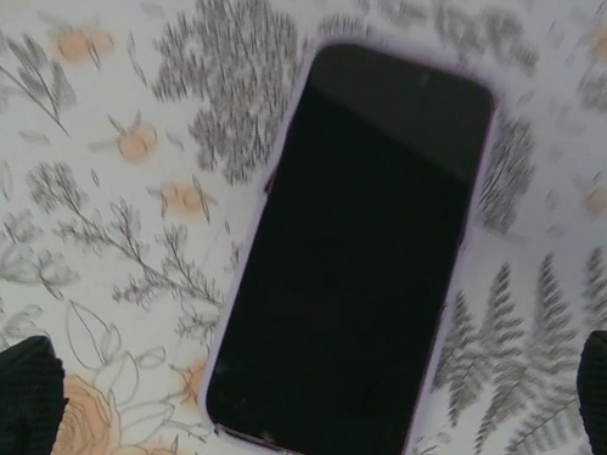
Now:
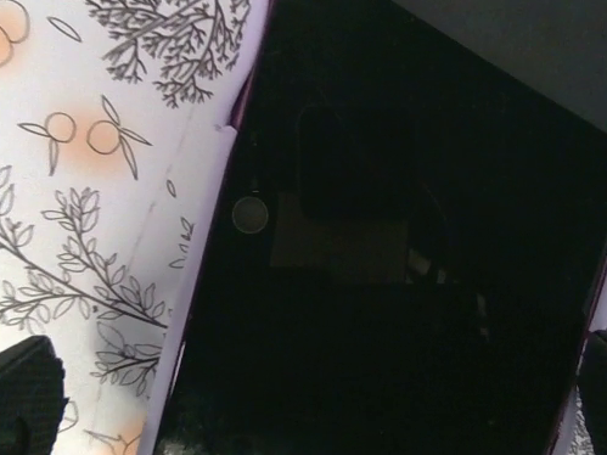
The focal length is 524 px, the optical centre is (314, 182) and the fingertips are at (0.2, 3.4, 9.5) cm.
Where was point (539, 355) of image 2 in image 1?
[420, 316]
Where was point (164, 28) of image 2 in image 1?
[229, 142]
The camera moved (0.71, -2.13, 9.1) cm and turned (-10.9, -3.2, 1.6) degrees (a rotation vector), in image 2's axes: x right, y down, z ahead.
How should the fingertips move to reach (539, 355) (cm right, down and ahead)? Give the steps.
In image 1: (420, 316)
Lens distortion: small
With the camera's turn undone = (420, 316) rotated by (10.9, 3.2, -1.6) degrees = (450, 211)
Parallax in y = 211 − 355 = -144 px
Pixels from centre = 211 − 182 = 29 px
Depth = (focal length × move down − pixels from centre × move ahead) / parallax = (524 × (-2.13) − 29 × 9.1) / (-144) = (-1116.12 − 263.9) / (-144) = -1380.02 / (-144) = 9.6 cm
Right of the camera = (x − centre x) × depth / focal length = (539 − 314) × 9.6 / 524 = 4.1 cm
Down from the camera = (y − centre y) × depth / focal length = (355 − 182) × 9.6 / 524 = 3.2 cm
From the fingertips = (right, down, depth) − fingertips = (4.1, 3.2, 9.6) − (0.2, 3.4, 9.5) = (3.9, -0.2, 0.1) cm
Would the fingertips close on that exact spot? maybe
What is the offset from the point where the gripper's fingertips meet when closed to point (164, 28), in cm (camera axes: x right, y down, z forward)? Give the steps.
In image 1: (229, 142)
Lens distortion: small
With the camera's turn undone = (229, 142) rotated by (10.9, 3.2, -1.6) degrees = (254, 42)
Parallax in x = 254 − 164 = 90 px
Pixels from centre = 254 − 314 = -60 px
Depth = (focal length × move right − pixels from centre × move ahead) / parallax = (524 × 0.71 − (-60) × 9.1) / 90 = (372.04 − (-546)) / 90 = 918.04 / 90 = 10.2 cm
Right of the camera = (x − centre x) × depth / focal length = (164 − 314) × 10.2 / 524 = -2.9 cm
Down from the camera = (y − centre y) × depth / focal length = (28 − 182) × 10.2 / 524 = -3.0 cm
From the fingertips = (right, down, depth) − fingertips = (-2.9, -3.0, 10.2) − (0.2, 3.4, 9.5) = (-3.1, -6.4, 0.7) cm
Would the fingertips close on that exact spot? no
